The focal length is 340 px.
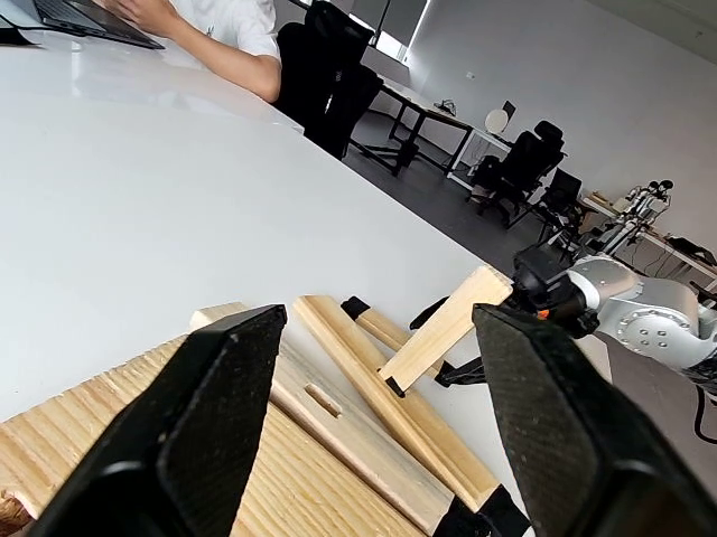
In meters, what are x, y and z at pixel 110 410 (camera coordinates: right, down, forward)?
(-0.131, 0.060, 0.172)

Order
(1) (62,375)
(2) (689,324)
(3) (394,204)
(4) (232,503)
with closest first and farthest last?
(4) (232,503)
(1) (62,375)
(2) (689,324)
(3) (394,204)

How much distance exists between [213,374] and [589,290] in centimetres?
31.5

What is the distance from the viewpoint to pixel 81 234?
282mm

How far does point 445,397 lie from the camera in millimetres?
324

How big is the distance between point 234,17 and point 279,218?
2.415ft

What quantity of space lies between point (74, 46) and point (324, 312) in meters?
0.707

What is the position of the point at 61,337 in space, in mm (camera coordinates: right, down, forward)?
(-194, 30, 213)

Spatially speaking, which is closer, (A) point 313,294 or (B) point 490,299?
(B) point 490,299

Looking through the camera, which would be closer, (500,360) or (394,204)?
(500,360)

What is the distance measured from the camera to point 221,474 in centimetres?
6.3

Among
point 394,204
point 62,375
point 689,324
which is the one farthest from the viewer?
point 394,204

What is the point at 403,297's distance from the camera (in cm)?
42.2

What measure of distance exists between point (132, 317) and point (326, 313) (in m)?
0.147

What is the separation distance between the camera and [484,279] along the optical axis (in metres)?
0.226

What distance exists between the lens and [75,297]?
0.239 meters

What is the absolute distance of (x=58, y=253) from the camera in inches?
10.20

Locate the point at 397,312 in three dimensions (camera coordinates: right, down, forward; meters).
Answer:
(0.033, 0.026, 0.394)

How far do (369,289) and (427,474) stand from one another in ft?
0.721

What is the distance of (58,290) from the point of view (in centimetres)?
23.7

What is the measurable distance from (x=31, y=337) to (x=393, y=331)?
0.890ft

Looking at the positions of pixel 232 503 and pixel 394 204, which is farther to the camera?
pixel 394 204

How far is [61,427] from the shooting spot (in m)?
0.156
